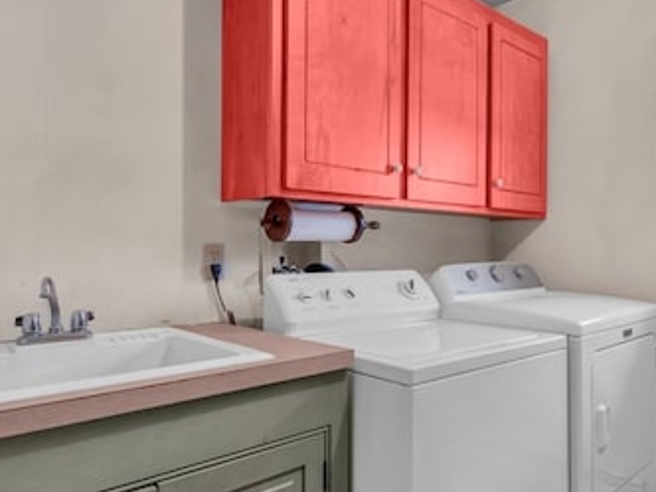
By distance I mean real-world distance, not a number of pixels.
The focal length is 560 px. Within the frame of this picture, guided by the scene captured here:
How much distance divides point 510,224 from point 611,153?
24.4 inches

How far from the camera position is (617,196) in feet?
7.86

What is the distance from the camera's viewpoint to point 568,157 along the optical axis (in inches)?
102

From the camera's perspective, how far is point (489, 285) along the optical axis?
227cm

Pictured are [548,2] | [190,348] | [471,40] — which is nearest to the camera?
[190,348]

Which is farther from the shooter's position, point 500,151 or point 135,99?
point 500,151

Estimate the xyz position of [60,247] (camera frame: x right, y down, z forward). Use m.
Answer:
(-0.75, 0.01, 1.65)

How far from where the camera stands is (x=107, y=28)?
1.76m

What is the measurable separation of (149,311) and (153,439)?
0.78 m

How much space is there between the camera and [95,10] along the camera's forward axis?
1.74 meters

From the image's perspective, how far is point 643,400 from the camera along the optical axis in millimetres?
1952

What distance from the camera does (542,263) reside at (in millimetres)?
2693

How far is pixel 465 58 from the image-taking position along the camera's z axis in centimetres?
223

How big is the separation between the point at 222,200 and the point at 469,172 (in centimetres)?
98

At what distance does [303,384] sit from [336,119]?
2.91ft

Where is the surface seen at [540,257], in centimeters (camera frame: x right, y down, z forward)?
(108, 6, 270)

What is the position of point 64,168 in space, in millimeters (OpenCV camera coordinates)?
(-735, -211, 1667)

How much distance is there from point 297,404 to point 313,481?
19cm

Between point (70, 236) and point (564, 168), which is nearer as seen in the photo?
point (70, 236)

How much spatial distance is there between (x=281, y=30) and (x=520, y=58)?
1.31m

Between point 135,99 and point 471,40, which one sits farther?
point 471,40

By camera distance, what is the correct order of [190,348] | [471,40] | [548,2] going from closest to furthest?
[190,348]
[471,40]
[548,2]

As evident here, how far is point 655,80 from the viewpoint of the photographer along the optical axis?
2296mm
